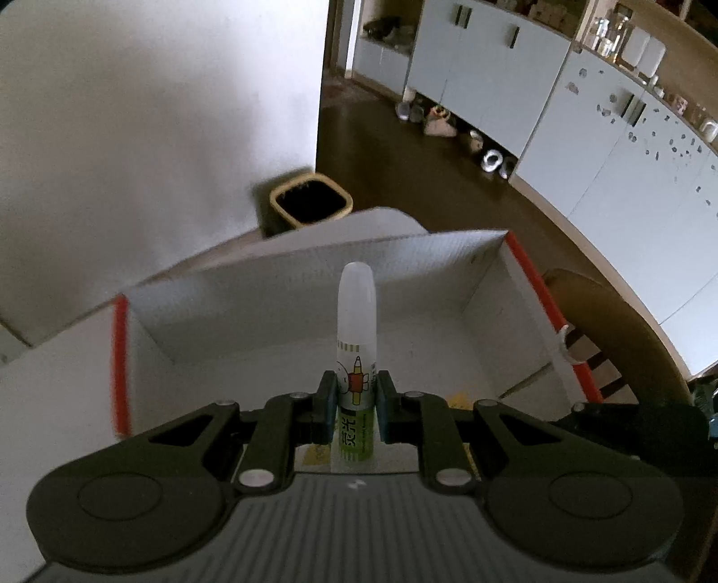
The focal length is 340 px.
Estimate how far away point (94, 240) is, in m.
0.750
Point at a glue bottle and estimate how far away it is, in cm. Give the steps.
Location: (356, 341)
Edges: (336, 362), (376, 362)
Apparent span = 376 - 336 = 40 px
Actual span: about 1.5 cm
Depth = focal length * actual span / apparent span = 340 * 1.5 / 40 = 12.8 cm
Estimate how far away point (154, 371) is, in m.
0.200
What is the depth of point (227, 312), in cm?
21.6
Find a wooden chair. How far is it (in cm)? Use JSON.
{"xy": [628, 341], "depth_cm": 31.2}
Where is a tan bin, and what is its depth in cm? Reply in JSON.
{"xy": [311, 203], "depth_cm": 111.4}
